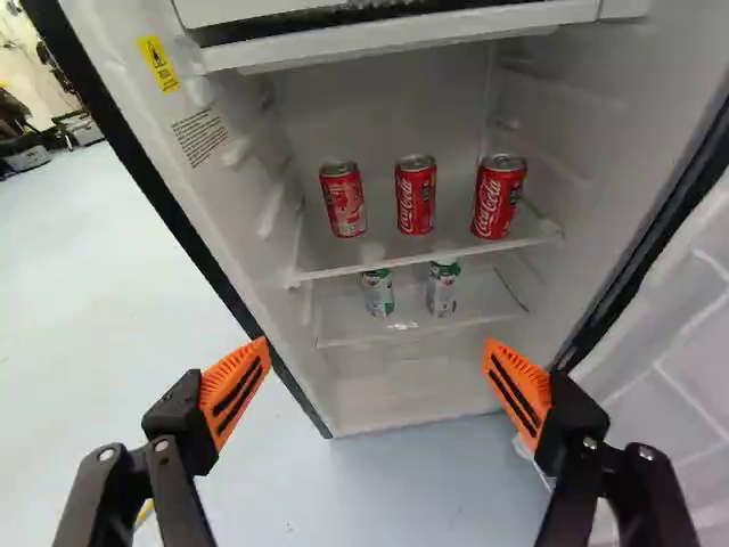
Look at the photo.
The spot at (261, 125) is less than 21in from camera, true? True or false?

True

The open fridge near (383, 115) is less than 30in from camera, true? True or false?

True

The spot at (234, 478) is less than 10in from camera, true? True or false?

False

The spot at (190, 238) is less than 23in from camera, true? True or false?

True

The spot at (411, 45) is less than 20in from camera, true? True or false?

True

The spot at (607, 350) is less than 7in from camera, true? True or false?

False

